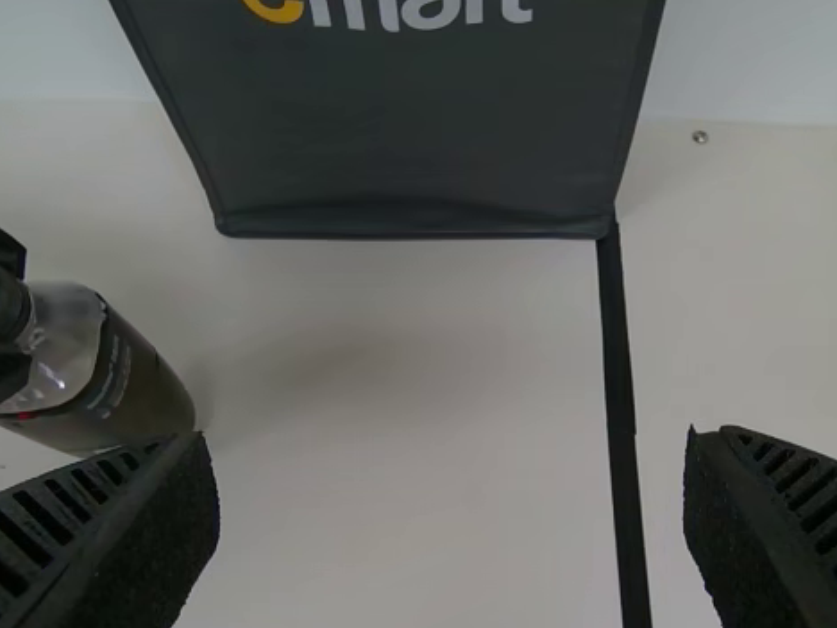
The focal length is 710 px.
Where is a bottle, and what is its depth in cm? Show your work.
Pixel: (99, 390)
Edges: (30, 436), (77, 284)
Size in pixels = √((77 - 30)² + (436 - 284)²) = 159 px
Real size ≈ 7.6 cm
Depth = focal length · real size / size in pixels = 710 · 7.6 / 159 = 33.9 cm
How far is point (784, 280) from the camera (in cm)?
53.4
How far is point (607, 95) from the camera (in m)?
0.42
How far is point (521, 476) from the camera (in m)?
0.46
